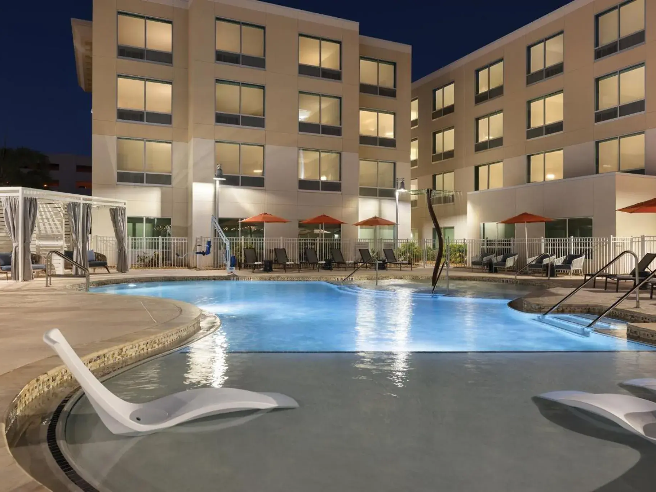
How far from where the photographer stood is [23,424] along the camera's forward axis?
3.63m

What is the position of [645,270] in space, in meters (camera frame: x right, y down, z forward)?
(8.28, 0.63, 13.43)

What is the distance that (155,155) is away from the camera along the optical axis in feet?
73.9

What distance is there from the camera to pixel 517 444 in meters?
3.57

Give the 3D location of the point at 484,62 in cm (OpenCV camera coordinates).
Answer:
(799, -934, 2643)

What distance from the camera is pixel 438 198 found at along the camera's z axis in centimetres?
2903

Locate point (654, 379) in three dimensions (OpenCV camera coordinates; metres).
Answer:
(3.13, 1.28, 4.95)

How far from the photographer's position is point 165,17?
22.3 metres

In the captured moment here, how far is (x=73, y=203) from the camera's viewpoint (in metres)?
16.0

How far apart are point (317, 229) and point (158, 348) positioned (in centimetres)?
1849

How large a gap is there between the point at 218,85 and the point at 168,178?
4562mm

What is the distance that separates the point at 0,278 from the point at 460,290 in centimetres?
1291

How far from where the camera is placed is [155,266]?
2109 cm

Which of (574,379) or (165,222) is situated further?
(165,222)

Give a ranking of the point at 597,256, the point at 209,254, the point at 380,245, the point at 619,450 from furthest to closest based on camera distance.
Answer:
1. the point at 380,245
2. the point at 209,254
3. the point at 597,256
4. the point at 619,450

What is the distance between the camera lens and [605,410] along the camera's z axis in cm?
389

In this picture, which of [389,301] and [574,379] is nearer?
[574,379]

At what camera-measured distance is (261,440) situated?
366cm

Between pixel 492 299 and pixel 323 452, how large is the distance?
923cm

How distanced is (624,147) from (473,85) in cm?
918

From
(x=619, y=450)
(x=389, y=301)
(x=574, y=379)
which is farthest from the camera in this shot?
(x=389, y=301)

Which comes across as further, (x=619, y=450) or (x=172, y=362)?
(x=172, y=362)

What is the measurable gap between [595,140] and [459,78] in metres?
9.29
